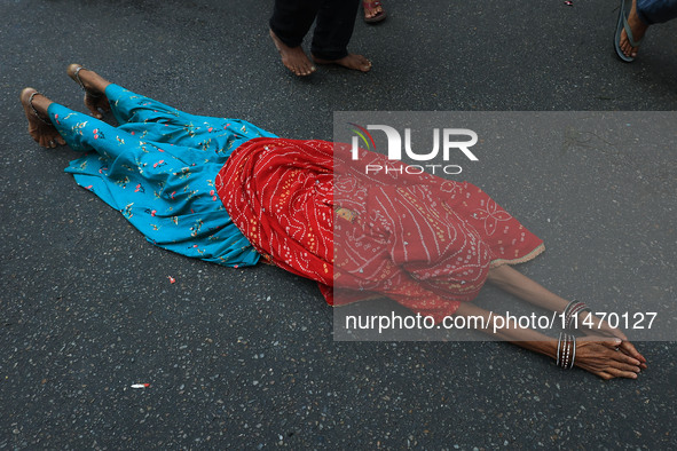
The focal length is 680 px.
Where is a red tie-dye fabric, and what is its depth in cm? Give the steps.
Location: (368, 223)
Endpoints: (217, 182), (535, 255)
Apparent size = √((535 − 217)² + (255 − 182)²) = 326 px
Physical size ≈ 85.2 cm
Distance = focal length × physical size / apparent size = 680 × 85.2 / 326 = 177.7 cm
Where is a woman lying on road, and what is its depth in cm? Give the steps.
Location: (300, 215)
Endpoints: (21, 101), (644, 362)
Apparent size = √((644 − 21)² + (362 − 101)²) = 675 px
Physical size ≈ 183.9 cm
Distance = focal length × physical size / apparent size = 680 × 183.9 / 675 = 185.3 cm
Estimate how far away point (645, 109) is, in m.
2.308
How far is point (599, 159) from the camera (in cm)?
215.4
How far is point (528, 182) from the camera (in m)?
2.103
